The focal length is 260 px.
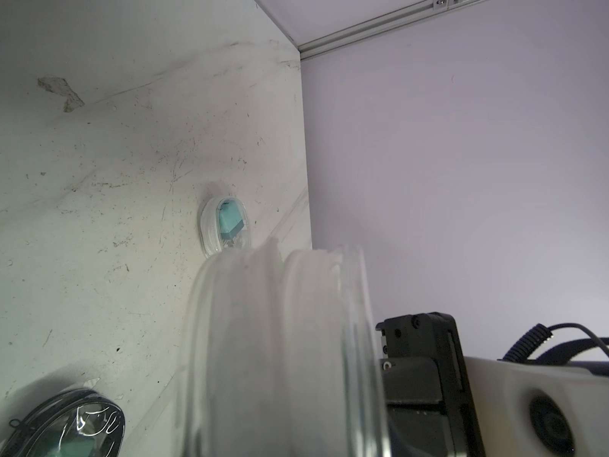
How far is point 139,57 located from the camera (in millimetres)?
295

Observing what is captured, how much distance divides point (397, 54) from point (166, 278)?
2.433ft

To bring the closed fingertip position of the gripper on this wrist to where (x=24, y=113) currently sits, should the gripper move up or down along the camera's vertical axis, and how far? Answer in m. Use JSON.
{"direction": "up", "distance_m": 0.139}

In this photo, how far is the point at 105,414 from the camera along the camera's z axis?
231 mm

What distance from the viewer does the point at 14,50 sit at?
0.654ft

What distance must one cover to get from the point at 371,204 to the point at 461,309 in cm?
36.0

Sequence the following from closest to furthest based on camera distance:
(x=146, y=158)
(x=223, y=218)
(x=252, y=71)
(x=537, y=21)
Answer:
(x=146, y=158) → (x=223, y=218) → (x=252, y=71) → (x=537, y=21)

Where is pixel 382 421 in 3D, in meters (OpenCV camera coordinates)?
(0.024, 0.056, 0.081)

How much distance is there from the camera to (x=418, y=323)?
0.577ft

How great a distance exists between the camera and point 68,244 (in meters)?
0.23

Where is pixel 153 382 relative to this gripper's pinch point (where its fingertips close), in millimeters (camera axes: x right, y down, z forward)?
(-180, 125, 211)

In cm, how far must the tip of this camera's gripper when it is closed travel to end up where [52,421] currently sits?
24.2

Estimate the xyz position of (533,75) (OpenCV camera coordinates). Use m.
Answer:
(0.510, -0.319, 0.586)

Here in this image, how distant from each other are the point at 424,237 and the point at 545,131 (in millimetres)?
337

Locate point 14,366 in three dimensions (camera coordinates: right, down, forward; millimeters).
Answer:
(-231, 103, 198)

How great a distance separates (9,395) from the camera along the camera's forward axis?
195mm

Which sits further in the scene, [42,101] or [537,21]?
[537,21]

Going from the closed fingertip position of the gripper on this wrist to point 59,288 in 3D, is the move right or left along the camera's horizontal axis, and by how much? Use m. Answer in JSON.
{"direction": "left", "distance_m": 0.217}

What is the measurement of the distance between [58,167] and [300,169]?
538 mm

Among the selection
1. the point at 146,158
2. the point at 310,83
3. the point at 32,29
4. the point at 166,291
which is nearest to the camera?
the point at 32,29

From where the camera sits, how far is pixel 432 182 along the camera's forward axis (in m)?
0.70

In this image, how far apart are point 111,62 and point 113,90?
28 millimetres

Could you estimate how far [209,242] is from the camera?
369 mm

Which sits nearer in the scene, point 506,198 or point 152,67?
point 152,67

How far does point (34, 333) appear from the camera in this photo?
209 millimetres

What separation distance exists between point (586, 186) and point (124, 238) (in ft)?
2.87

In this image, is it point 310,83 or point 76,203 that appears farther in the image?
point 310,83
